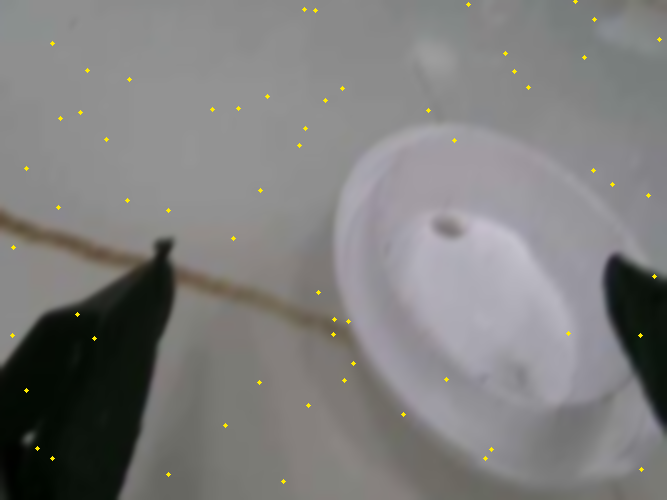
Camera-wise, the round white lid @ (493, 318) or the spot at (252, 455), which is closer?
spot at (252, 455)
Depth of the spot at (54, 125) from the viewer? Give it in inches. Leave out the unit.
6
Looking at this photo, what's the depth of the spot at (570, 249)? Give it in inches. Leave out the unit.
7
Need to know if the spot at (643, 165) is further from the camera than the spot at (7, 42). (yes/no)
yes
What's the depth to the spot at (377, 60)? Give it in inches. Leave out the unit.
9
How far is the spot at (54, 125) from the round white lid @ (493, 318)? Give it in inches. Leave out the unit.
6
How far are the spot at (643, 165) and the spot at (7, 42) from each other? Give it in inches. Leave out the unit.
10
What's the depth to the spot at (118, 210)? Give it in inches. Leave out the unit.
6
